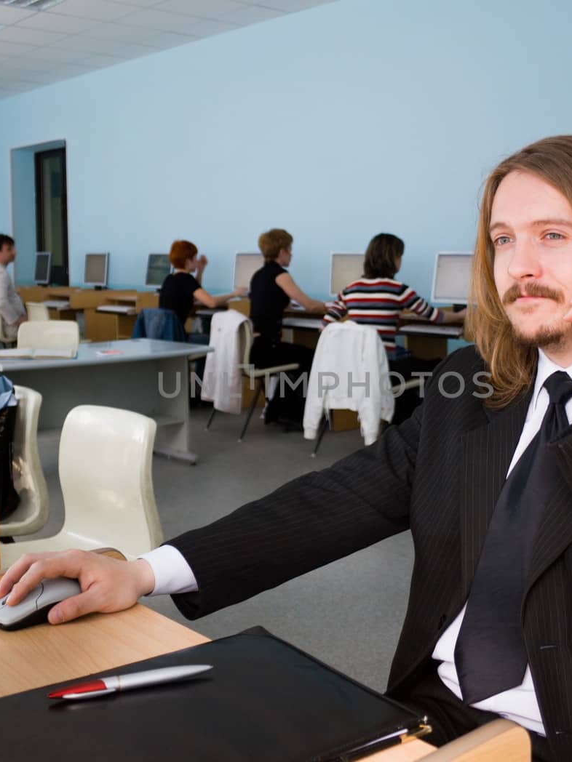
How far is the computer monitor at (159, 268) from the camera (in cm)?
806.2
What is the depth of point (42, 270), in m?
9.703
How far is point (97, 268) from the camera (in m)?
8.875
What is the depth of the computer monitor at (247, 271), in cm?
709.4
